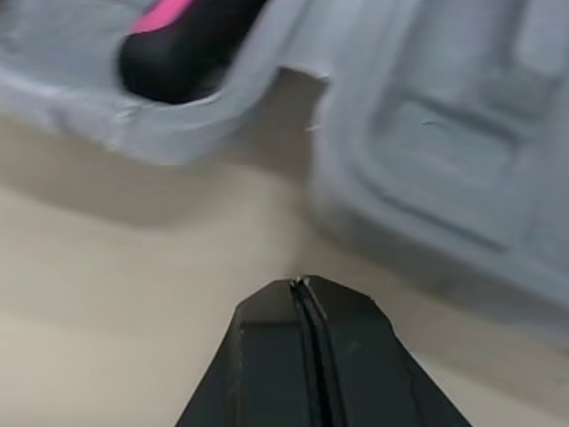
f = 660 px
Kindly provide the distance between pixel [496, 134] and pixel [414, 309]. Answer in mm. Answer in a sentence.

The distance of pixel [496, 134] from pixel [414, 309] is about 31 mm.

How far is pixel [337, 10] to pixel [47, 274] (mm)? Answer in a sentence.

The actual distance between pixel [337, 10] and pixel [47, 274] is close to 59 mm.

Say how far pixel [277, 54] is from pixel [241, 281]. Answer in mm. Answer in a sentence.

The vector from pixel [277, 54] to pixel [241, 281] has a length of 34 mm.

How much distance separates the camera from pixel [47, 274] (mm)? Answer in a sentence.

The distance from the camera to pixel [47, 274] is 95 mm.

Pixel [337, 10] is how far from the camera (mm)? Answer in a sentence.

The z-distance from the camera to pixel [337, 10] is 99 mm.

